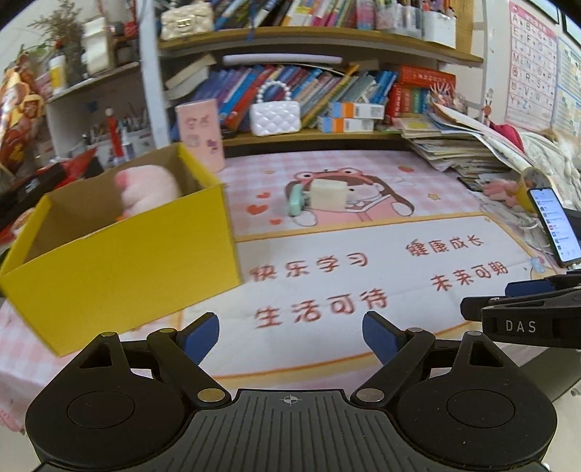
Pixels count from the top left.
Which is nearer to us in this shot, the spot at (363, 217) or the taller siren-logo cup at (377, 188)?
I don't see any taller siren-logo cup in this image.
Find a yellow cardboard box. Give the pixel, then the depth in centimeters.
(120, 261), 20 centimeters
